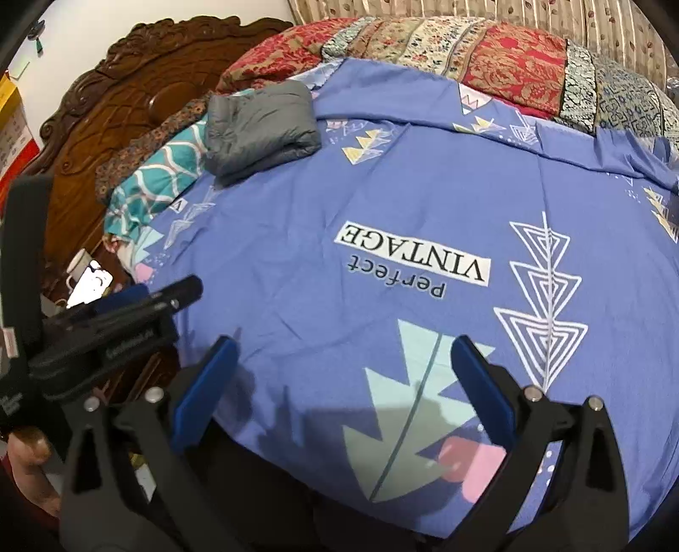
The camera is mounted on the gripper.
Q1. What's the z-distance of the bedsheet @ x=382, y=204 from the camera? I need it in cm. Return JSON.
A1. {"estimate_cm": 31.5}

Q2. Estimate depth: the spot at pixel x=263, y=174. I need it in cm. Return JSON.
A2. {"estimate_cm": 46.7}

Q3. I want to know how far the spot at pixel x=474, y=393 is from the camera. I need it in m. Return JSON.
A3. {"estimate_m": 0.084}

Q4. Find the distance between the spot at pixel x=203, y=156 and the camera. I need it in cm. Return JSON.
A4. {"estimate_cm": 56.0}

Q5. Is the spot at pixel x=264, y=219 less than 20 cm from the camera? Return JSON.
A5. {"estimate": false}

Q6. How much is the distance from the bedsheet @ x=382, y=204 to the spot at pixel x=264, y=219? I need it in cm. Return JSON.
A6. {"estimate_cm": 17.0}

